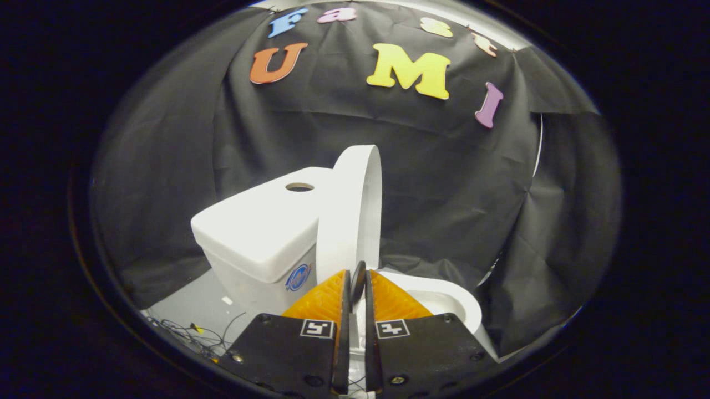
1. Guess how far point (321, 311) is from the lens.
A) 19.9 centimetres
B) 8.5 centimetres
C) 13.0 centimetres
B
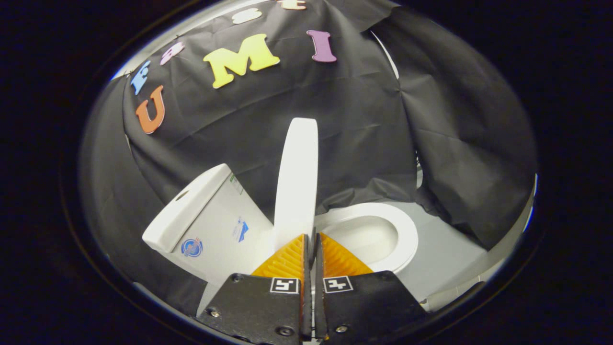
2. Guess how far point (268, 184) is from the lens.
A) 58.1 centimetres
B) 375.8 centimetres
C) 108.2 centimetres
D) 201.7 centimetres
C
